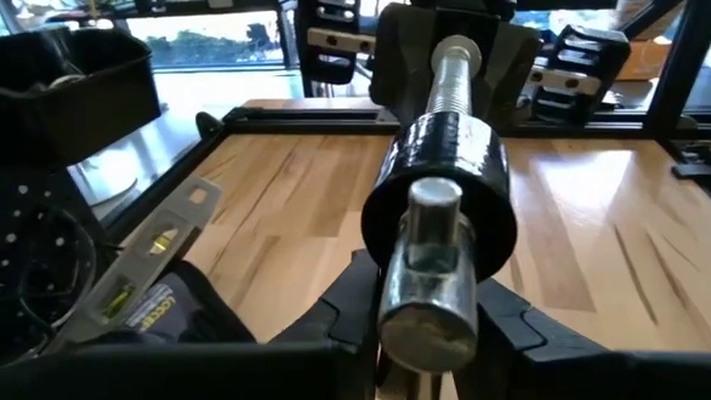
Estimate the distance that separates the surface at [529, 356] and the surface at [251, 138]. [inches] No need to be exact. 28 inches
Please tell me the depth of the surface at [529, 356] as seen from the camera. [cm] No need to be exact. 5 centimetres
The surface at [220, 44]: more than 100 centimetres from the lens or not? yes
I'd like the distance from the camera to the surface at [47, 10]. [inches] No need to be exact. 82 inches
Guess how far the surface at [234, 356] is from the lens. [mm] 36 millimetres
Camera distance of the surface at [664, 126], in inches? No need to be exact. 23 inches
